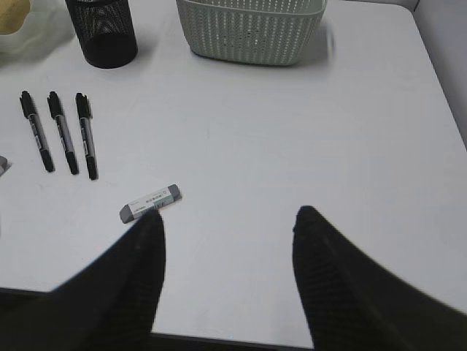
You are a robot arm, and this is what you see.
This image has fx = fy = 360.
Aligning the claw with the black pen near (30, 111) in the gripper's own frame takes 23.7 cm to the left and 5.2 cm down.
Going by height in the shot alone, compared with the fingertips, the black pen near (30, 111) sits higher.
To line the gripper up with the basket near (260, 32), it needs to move 4.5 cm to the right.
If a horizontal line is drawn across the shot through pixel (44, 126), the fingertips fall below it.
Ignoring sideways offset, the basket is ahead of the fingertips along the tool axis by 39.6 cm.
